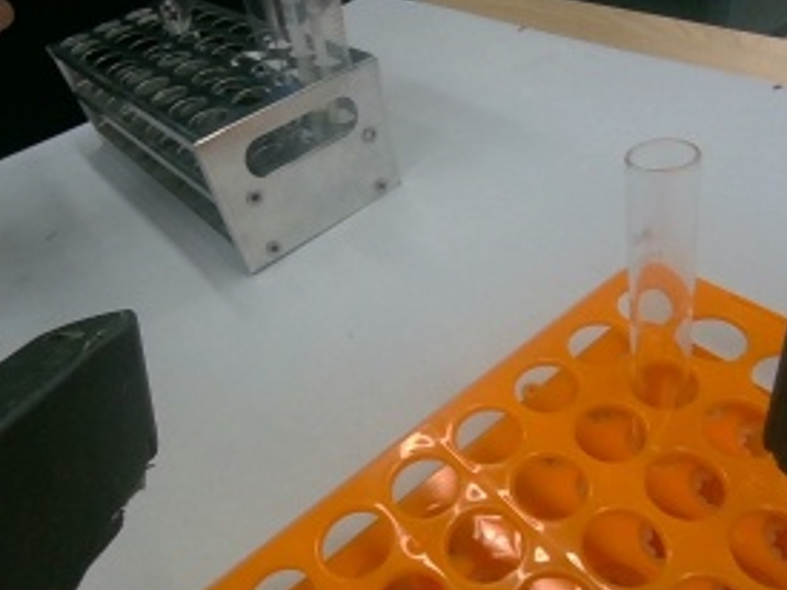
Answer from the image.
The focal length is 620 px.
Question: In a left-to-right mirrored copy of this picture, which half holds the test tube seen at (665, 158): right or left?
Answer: Left.

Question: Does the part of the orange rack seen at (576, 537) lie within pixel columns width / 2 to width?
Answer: Yes.

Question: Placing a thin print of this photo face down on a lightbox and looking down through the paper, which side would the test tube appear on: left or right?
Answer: Left.

